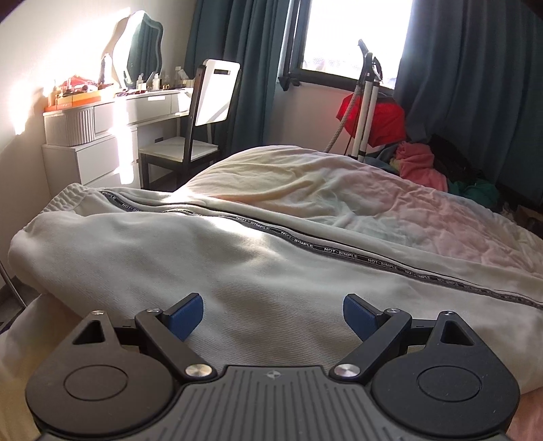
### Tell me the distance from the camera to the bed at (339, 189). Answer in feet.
Around 1.7 feet.

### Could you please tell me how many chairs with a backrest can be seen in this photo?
One chair

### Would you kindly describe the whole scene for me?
A bed with rumpled pale bedding and a dark patterned stripe fills the middle of the view, with two black gripper parts in front of it. Behind it on the left are a white dressing table with a mirror and a chair. Dark curtains hang beside a bright window, and red fabric is piled near it.

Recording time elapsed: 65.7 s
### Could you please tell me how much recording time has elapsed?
65.7 s

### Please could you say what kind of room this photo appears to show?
It appears to show a bedroom.

